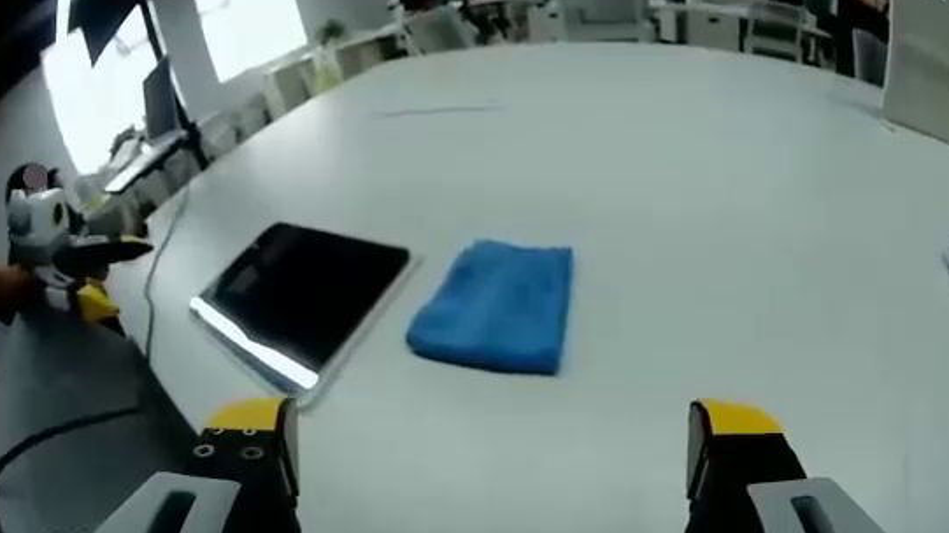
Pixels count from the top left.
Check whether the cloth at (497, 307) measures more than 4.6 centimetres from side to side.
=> Yep.
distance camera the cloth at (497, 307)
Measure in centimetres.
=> 23.3 centimetres.
